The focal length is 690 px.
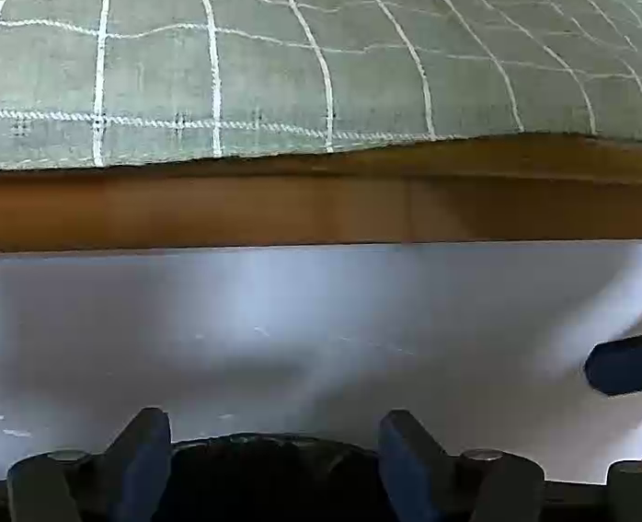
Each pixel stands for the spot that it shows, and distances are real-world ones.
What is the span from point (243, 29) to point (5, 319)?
157 mm

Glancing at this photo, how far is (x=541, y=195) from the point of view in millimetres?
244

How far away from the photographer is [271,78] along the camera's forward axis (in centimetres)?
17.7

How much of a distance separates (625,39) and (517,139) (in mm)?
109

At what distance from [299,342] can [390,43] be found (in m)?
0.156

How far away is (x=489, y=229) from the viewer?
263mm

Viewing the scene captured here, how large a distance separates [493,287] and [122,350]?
0.170 metres

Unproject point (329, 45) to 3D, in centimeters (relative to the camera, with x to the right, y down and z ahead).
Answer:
(0.3, -6.2, 19.4)

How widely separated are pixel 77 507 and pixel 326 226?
169 mm

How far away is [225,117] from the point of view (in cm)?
17.2

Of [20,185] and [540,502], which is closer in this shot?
[540,502]

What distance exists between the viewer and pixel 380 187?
22.3 centimetres

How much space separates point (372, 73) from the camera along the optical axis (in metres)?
0.189

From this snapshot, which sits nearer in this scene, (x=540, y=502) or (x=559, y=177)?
(x=540, y=502)

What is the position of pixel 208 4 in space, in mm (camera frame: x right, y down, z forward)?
(-33, -78, 196)

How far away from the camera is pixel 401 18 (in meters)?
0.214

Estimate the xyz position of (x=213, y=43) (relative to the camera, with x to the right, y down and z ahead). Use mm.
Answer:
(-29, -59, 180)

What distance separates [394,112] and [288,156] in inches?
1.25

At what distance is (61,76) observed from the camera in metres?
0.160

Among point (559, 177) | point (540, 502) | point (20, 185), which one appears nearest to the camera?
point (540, 502)

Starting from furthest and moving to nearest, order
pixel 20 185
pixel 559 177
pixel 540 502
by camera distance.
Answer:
pixel 559 177
pixel 20 185
pixel 540 502

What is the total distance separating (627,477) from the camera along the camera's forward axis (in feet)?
0.303

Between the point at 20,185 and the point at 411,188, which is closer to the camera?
the point at 20,185
